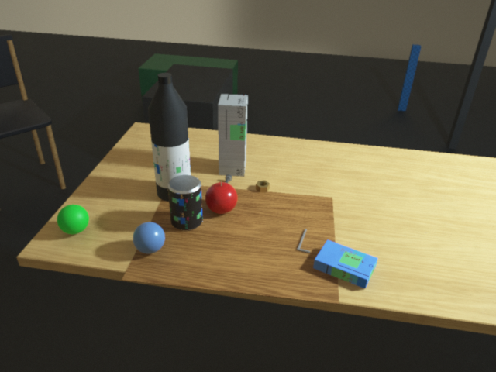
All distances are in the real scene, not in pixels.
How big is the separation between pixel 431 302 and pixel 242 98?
645 millimetres

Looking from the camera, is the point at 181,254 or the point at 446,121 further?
the point at 446,121

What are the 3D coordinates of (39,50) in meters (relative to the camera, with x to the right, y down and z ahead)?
(-2.366, -1.538, 5.020)

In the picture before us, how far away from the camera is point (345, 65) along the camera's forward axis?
4861 millimetres

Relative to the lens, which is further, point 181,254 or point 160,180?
point 160,180

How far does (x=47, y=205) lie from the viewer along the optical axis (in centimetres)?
259.7

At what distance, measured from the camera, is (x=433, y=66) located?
16.130 ft

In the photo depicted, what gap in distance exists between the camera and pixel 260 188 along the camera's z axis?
3.740ft

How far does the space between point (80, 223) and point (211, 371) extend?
1027 mm

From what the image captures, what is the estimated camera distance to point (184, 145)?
3.399ft

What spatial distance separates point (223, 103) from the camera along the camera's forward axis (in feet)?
3.626

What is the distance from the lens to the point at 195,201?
0.974 meters

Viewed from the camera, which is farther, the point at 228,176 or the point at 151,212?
the point at 228,176

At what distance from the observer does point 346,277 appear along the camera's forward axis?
886mm

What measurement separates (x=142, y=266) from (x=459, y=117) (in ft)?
9.576

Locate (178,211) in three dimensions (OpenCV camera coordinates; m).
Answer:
(-0.154, 0.056, 0.978)

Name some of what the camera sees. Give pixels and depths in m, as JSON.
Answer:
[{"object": "ball", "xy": [73, 219], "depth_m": 0.953}, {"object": "bottle", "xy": [168, 135], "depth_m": 1.001}]

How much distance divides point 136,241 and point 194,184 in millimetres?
175
